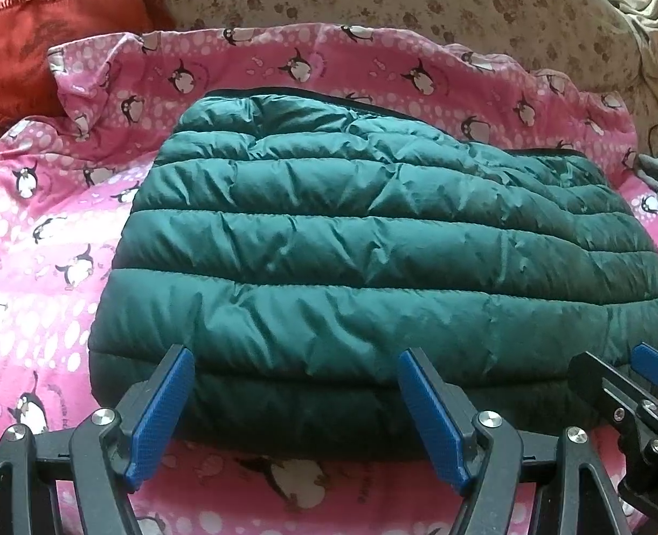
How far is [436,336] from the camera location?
0.132m

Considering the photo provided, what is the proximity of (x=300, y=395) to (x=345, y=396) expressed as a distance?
0.060ft

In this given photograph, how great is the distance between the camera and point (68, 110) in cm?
32.6

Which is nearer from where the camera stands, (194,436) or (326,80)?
(194,436)

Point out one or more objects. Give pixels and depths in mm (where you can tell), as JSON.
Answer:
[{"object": "pink penguin blanket", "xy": [2, 262]}, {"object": "green puffer jacket", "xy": [380, 262], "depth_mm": 150}]

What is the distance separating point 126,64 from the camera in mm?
380

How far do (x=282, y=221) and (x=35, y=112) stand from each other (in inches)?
18.41

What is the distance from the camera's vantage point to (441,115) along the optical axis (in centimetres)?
44.9

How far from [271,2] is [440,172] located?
472mm

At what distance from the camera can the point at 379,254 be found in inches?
6.00

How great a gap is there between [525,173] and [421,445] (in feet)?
0.703

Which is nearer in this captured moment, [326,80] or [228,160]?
[228,160]

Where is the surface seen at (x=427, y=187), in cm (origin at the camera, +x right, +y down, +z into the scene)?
(5.4, -4.3, 17.1)

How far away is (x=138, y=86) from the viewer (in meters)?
0.409

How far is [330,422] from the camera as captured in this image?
0.416 ft

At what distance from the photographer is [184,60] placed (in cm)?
40.4

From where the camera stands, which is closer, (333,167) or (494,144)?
(333,167)

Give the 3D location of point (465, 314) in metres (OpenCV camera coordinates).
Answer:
(0.060, 0.020, 0.137)
